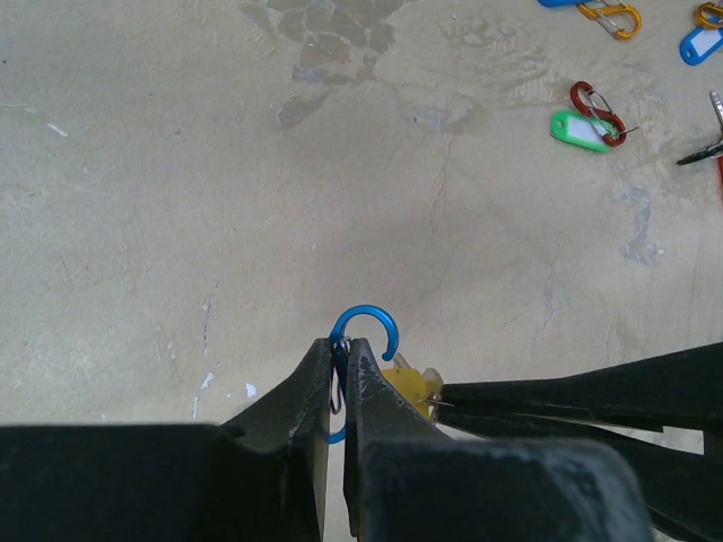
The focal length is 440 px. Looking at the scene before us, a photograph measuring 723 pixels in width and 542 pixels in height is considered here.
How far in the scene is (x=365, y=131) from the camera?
0.252 metres

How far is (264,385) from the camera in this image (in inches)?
8.94

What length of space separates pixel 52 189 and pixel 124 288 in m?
0.057

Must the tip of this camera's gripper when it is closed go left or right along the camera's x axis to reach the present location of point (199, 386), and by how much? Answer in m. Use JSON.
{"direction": "left", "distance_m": 0.076}

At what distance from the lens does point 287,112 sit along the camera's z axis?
0.240 meters

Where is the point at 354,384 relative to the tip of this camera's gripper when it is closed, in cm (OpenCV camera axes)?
(0.5, 0.0, -4.8)

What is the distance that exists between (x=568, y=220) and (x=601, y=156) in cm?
5.5

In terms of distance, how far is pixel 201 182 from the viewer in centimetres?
22.5

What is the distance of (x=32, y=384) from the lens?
0.199 meters

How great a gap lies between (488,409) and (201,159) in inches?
7.30

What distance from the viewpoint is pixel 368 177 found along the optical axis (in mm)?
250

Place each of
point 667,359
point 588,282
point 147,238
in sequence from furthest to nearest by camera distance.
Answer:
1. point 588,282
2. point 147,238
3. point 667,359

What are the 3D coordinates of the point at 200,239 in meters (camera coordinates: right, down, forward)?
(-0.085, -0.018, 0.223)

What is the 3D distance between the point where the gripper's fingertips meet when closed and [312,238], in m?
0.103

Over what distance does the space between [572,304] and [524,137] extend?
112 millimetres

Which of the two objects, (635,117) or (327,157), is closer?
(327,157)

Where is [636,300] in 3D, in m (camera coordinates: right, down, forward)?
(0.184, 0.018, 0.297)

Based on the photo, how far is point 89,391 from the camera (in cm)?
20.5

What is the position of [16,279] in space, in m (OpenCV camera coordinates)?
(-0.162, 0.002, 0.200)

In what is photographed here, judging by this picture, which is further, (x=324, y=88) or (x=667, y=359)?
(x=324, y=88)

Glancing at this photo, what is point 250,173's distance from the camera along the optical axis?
0.232m

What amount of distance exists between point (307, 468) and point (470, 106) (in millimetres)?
256

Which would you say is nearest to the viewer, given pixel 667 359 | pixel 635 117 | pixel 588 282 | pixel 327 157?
pixel 667 359

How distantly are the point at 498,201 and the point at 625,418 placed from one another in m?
0.193

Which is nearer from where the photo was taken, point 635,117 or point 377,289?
point 377,289

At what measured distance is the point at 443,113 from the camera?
266mm

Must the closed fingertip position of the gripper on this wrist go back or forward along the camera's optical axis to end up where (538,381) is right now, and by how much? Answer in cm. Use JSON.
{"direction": "back", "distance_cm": 3.5}
